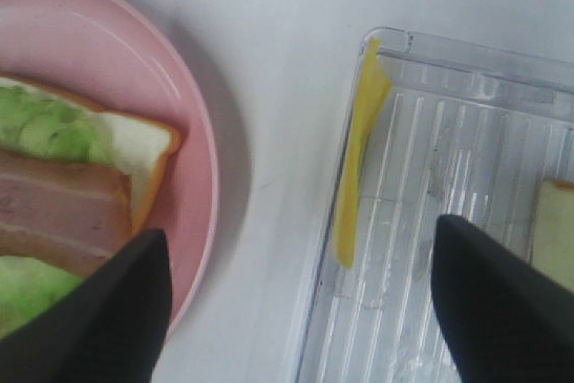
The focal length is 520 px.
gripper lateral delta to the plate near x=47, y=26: left by 5 inches
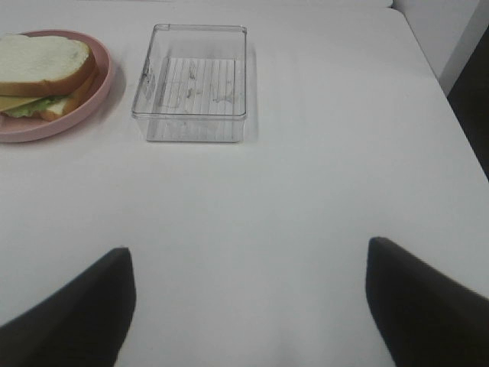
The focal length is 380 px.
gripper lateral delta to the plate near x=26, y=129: left by 9 inches
